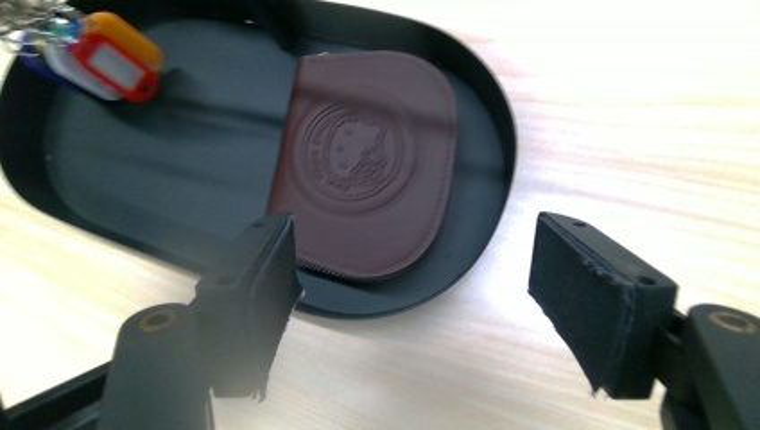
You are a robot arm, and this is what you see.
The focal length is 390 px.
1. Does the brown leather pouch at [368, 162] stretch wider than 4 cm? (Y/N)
Y
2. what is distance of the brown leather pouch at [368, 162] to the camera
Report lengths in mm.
199 mm
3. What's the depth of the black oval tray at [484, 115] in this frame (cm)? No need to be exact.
20 cm
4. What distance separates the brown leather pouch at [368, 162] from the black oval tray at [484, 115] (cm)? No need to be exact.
7 cm
